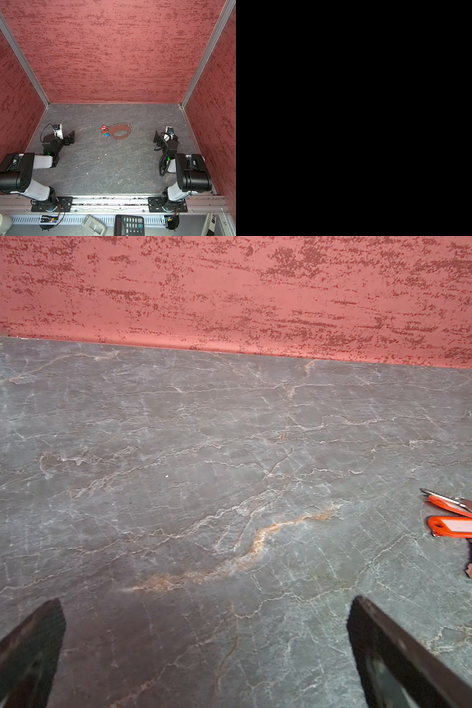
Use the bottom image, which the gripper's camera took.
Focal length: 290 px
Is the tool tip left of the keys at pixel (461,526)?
Yes.

